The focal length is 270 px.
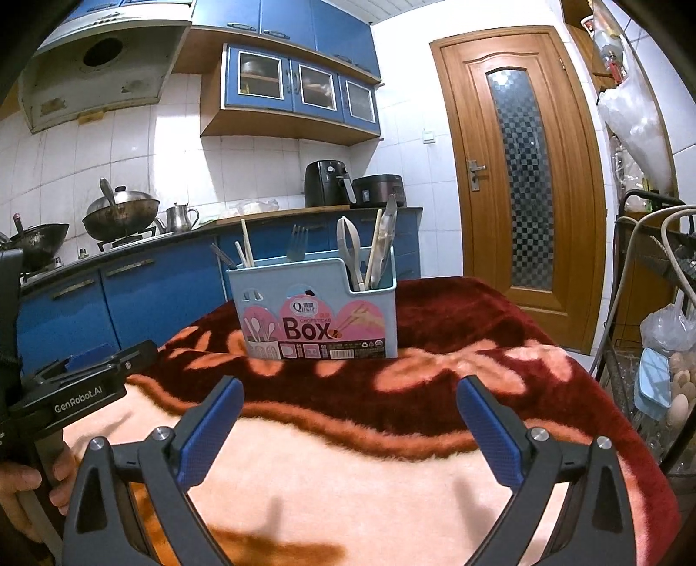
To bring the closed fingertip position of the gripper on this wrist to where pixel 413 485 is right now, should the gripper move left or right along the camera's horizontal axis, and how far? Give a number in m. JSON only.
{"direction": "right", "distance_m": 0.036}

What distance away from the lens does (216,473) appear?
0.14 meters

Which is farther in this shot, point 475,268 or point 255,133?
point 475,268

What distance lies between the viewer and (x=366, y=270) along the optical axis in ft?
1.01

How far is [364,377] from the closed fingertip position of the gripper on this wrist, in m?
0.12

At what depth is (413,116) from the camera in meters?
1.34

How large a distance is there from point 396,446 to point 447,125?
164.9 centimetres

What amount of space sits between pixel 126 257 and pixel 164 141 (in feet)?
2.54

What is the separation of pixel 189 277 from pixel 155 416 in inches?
23.06

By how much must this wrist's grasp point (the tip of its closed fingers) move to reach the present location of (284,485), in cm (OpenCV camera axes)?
(-4.1, 7.6, 0.3)

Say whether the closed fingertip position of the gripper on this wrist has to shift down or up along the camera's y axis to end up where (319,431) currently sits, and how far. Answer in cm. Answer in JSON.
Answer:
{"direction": "down", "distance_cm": 5.8}

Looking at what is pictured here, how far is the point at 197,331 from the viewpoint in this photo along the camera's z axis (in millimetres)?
410

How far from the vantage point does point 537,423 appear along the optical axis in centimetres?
14.2

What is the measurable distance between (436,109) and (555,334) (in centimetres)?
148.0

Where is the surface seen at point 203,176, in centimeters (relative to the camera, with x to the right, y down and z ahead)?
(-70.9, -61.6, 105.8)

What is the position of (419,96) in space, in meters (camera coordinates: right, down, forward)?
(0.441, -1.277, 1.254)

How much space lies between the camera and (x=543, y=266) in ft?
3.77

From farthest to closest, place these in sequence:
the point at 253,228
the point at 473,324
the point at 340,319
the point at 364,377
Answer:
the point at 253,228
the point at 473,324
the point at 340,319
the point at 364,377

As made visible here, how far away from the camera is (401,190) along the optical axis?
1.47 m

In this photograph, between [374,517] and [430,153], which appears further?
[430,153]

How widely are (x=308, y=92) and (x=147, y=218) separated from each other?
3.296 ft

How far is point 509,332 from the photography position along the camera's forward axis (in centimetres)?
29.0

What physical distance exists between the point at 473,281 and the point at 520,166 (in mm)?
1115

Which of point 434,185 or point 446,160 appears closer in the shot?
point 446,160

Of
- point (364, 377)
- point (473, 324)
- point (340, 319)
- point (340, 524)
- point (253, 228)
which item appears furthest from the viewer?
point (253, 228)

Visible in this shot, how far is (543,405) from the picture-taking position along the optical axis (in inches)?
6.16

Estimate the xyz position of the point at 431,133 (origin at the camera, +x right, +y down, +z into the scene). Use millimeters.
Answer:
(494, -1012, 1315)
